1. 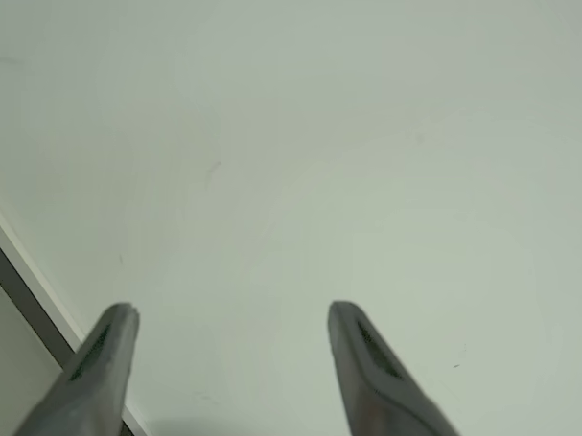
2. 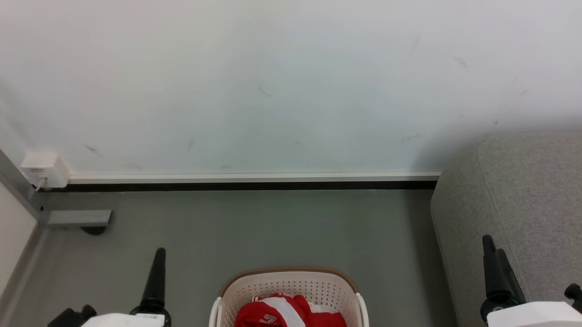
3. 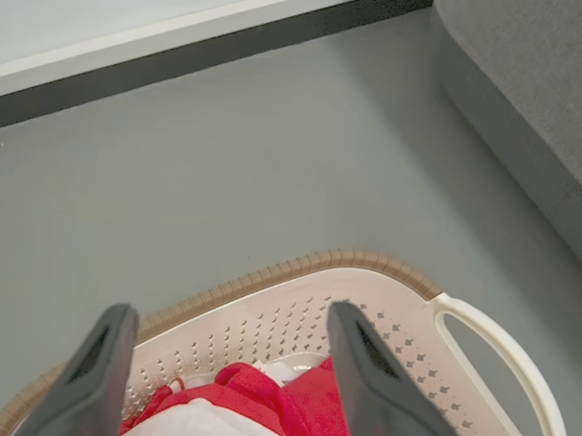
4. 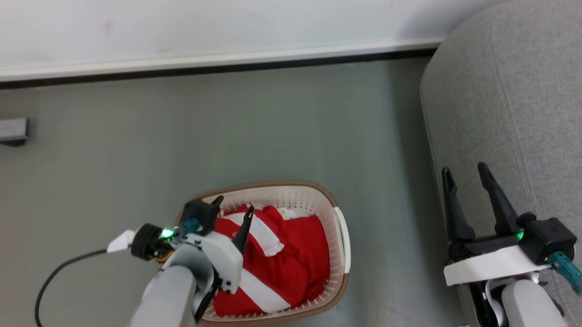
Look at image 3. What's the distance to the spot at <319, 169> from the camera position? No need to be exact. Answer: approx. 54 centimetres
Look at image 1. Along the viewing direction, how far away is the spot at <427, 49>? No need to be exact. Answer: approx. 54 centimetres
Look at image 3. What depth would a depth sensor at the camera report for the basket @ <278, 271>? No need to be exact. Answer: approx. 29 centimetres
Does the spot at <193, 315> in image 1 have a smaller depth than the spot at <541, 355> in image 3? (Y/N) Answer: N
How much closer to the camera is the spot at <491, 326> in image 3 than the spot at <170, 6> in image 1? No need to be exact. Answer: 23 centimetres
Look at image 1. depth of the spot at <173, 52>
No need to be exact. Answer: approx. 53 centimetres
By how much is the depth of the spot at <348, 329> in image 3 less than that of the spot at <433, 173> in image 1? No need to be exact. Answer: 50 centimetres
